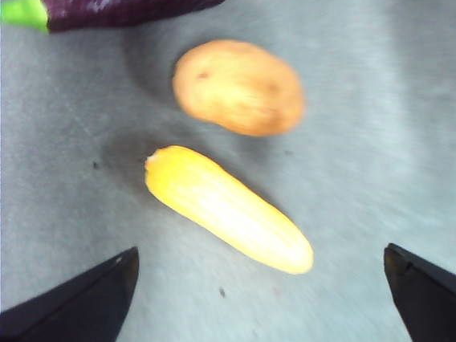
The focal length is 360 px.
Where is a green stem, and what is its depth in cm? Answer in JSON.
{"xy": [26, 10], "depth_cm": 22.8}
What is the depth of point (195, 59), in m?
0.241
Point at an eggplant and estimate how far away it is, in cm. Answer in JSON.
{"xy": [50, 10], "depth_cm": 23.0}
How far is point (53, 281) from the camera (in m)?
0.227
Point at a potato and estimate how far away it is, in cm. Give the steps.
Pixel: (230, 83)
Edges: (177, 64), (303, 109)
Apparent size = sqrt((303 - 177)^2 + (109 - 64)^2) = 134 px
Physical size ≈ 9.3 cm
Depth = focal length * physical size / apparent size = 360 * 9.3 / 134 = 25.0 cm
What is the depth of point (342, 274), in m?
0.305
